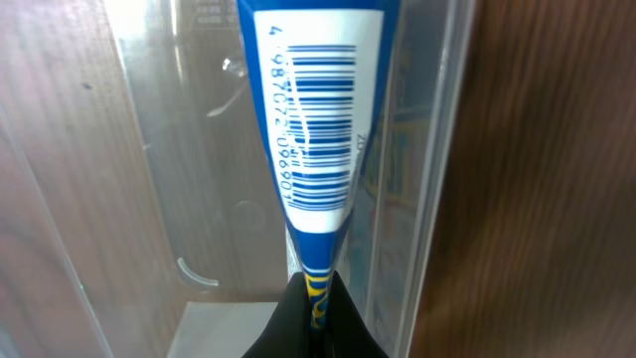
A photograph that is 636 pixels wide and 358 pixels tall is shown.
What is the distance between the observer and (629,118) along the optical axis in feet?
0.588

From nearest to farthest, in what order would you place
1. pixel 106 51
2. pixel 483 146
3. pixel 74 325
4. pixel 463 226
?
pixel 106 51 → pixel 483 146 → pixel 463 226 → pixel 74 325

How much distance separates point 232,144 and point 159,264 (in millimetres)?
101

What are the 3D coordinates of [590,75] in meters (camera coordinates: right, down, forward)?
(0.145, -0.054, 0.168)

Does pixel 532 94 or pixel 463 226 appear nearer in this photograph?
pixel 532 94

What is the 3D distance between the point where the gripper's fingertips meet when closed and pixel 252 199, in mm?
107

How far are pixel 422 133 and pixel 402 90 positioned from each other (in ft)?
0.089

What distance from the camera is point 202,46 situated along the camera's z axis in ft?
0.508

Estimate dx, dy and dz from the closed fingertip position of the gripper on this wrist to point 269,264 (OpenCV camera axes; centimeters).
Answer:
(-3.0, 2.3, 12.0)

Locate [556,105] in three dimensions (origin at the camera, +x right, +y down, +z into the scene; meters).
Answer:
(0.132, -0.039, 0.174)

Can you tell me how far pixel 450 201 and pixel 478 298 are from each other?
0.303ft

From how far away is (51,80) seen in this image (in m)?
0.159

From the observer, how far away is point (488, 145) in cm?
18.3

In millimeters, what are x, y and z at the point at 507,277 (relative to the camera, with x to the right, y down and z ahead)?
(138, 72, 229)

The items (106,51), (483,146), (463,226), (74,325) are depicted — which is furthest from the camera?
(74,325)

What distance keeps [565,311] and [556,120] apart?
16.3 cm

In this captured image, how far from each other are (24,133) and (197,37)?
4.31 inches

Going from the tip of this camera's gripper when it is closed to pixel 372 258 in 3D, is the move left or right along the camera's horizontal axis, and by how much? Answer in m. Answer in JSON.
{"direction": "right", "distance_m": 0.038}

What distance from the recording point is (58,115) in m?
0.167

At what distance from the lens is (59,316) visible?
23.0 centimetres

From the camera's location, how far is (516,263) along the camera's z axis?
22.3cm

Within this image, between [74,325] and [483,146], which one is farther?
[74,325]

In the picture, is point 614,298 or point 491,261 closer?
point 491,261

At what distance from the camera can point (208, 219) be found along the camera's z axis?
19.8 centimetres

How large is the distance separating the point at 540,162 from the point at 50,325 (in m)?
0.350

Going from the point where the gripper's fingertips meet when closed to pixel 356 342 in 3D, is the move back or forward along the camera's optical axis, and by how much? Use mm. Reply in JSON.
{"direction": "back", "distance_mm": 36}

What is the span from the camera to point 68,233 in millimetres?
199
